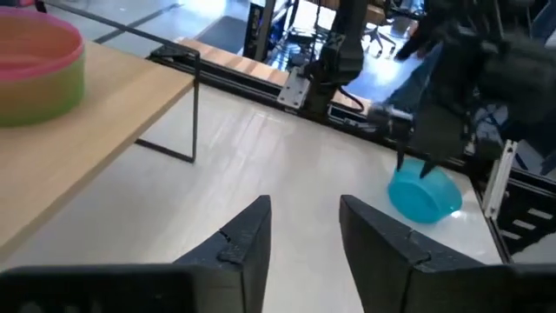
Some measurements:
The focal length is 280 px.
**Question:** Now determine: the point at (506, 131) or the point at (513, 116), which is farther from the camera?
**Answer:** the point at (506, 131)

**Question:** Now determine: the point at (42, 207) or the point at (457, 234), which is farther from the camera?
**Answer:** the point at (457, 234)

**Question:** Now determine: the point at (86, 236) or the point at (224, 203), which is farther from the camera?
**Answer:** the point at (224, 203)

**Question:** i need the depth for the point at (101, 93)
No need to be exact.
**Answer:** around 11 in

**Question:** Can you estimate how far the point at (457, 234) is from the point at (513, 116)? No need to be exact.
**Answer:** around 10 in

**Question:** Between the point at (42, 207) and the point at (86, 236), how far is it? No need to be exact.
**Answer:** around 7 in

